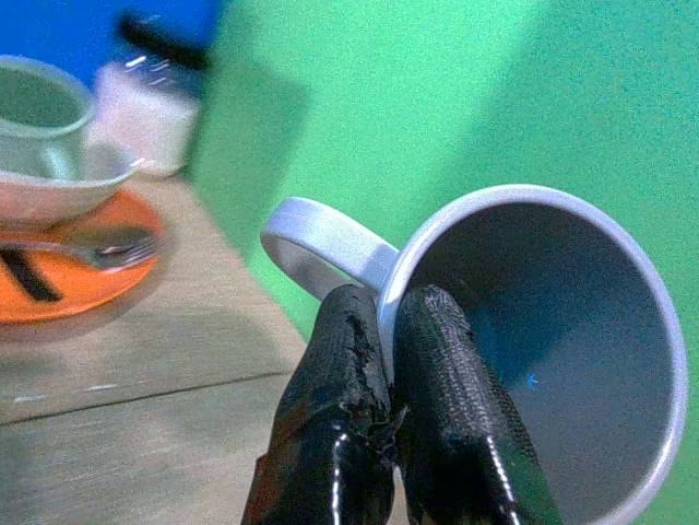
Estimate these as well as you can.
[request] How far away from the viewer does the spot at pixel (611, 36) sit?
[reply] 21.9 cm
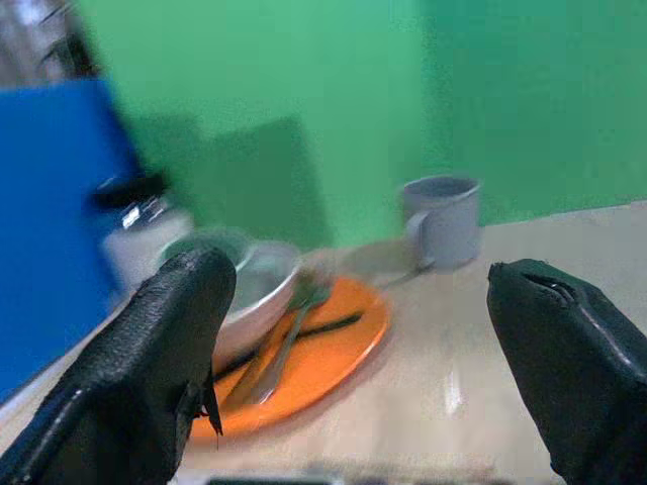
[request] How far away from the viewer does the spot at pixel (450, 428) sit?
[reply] 26.0 cm
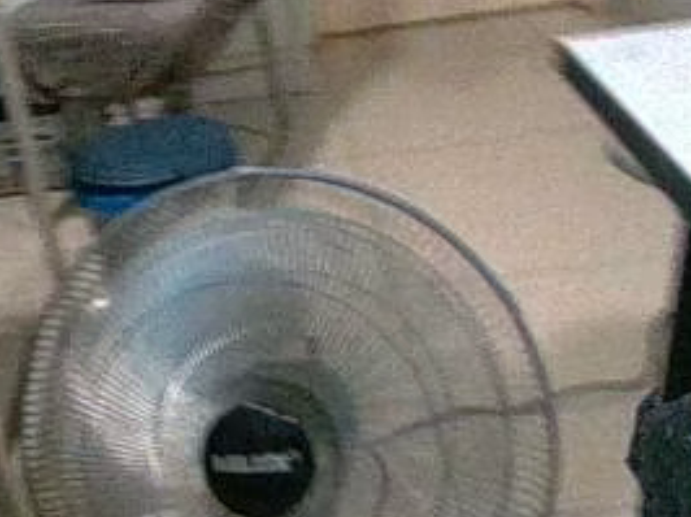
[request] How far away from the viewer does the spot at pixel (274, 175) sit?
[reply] 84.5 cm
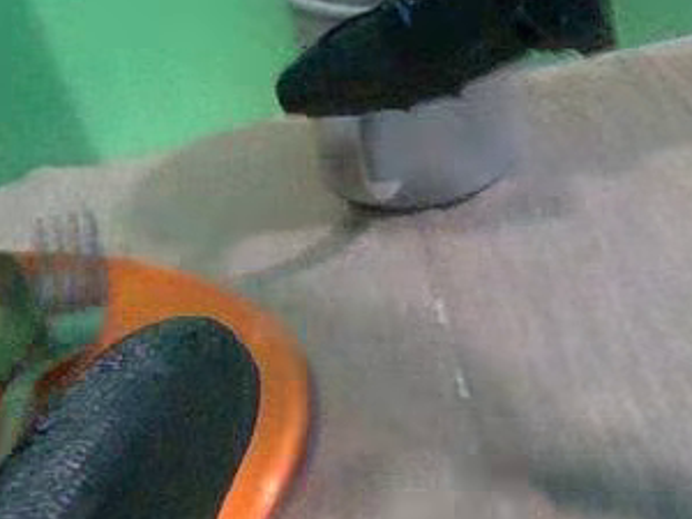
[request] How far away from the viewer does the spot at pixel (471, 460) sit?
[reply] 25.7 cm
